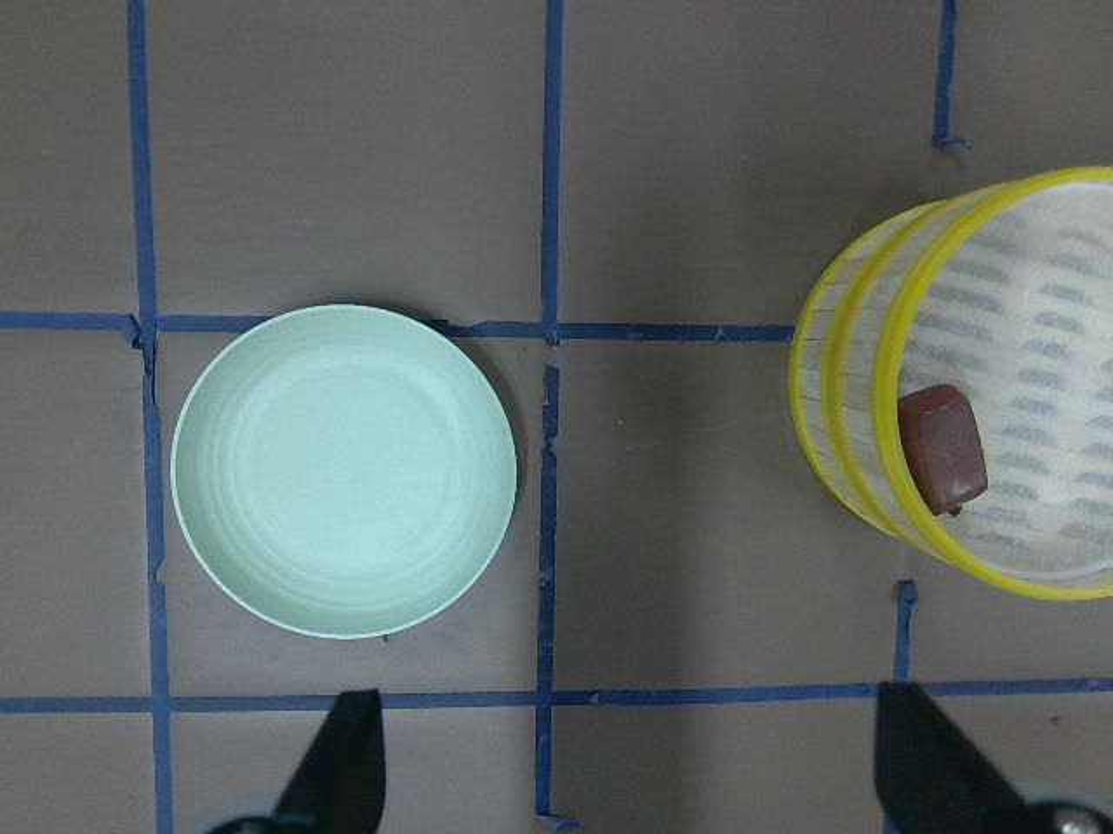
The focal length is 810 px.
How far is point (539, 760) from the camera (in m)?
0.536
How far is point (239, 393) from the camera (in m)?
0.478
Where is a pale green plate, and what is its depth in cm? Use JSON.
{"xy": [343, 473], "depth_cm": 50.1}
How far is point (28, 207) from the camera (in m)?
0.472
